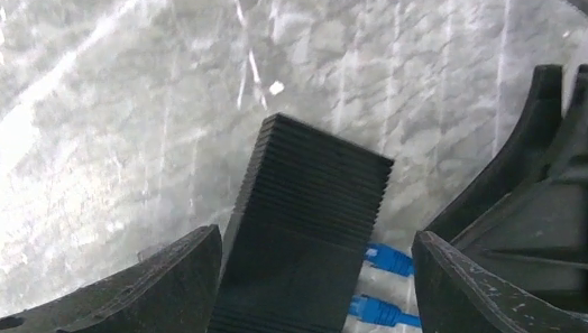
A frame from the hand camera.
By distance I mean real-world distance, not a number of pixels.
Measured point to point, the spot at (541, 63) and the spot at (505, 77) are 3.1 cm apart.
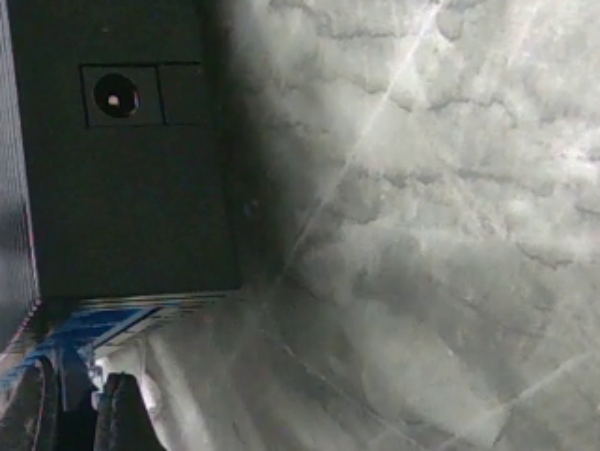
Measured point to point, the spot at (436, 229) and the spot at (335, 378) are 3.5 cm apart.
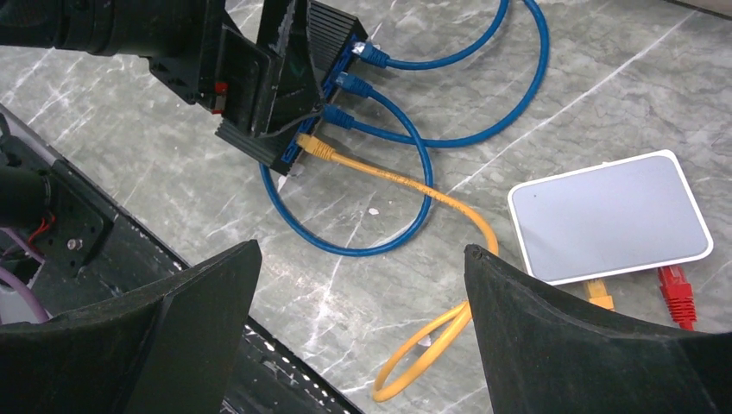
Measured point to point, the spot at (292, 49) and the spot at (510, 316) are 19.2 cm apart.
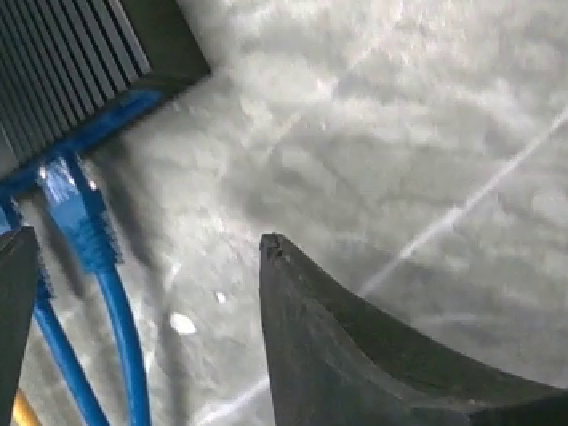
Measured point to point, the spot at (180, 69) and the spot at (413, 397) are 12.1 cm apart.
